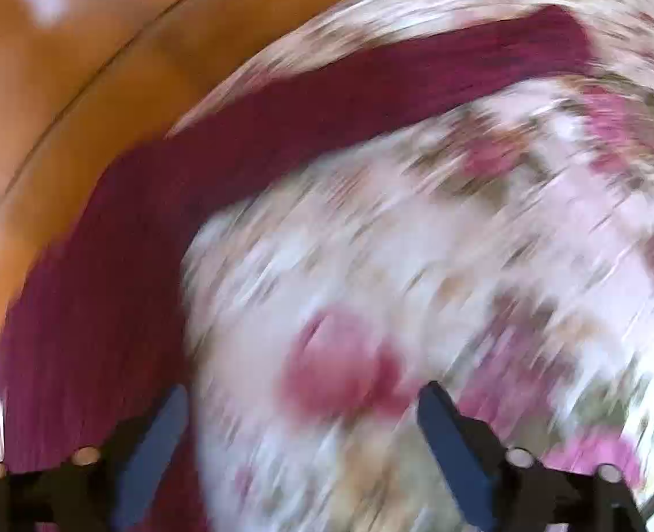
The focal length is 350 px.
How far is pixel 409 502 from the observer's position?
14.1cm

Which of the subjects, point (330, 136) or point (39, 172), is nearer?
point (330, 136)

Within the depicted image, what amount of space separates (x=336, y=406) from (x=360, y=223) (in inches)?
4.86

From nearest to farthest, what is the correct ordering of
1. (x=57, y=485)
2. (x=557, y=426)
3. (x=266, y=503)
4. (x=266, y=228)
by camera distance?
(x=57, y=485), (x=557, y=426), (x=266, y=503), (x=266, y=228)

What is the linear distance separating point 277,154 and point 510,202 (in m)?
0.217

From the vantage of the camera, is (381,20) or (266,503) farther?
(381,20)

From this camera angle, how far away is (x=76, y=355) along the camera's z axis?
286 millimetres

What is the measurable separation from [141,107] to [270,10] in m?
0.259

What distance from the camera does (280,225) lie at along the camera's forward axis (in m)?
0.281

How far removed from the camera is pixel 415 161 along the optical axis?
254 millimetres

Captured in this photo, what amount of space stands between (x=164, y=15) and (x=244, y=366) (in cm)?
51.0

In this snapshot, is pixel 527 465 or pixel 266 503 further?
pixel 266 503

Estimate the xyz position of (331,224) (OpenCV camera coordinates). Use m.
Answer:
(0.003, -0.030, 0.256)

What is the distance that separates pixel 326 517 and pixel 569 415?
0.135 m

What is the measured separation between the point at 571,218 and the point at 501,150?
7.5cm

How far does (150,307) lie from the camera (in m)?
0.282

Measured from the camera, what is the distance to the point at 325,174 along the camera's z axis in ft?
0.953

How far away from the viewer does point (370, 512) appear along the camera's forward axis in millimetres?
146

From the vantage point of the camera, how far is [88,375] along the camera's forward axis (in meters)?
0.267

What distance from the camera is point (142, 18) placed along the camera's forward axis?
1.234 feet

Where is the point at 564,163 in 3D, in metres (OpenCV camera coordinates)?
(0.167, -0.076, 0.202)

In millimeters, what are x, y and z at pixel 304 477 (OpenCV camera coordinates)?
(-10, 114, 168)

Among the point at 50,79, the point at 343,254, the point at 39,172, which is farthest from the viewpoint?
the point at 39,172
